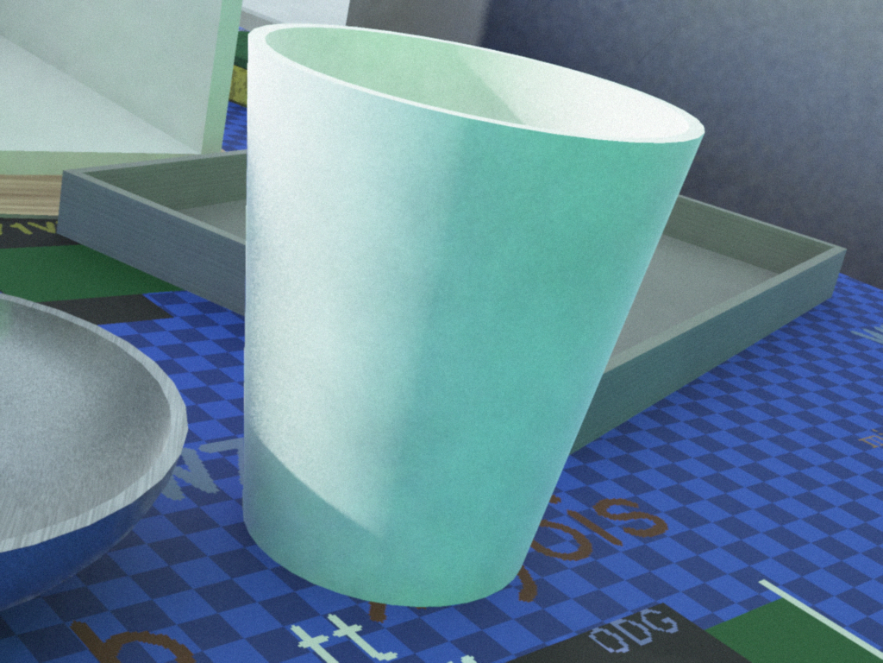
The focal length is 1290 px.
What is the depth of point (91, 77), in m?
0.58
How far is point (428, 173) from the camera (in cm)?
21.2
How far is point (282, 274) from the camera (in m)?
0.23
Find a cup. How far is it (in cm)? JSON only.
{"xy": [432, 296], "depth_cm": 22.2}
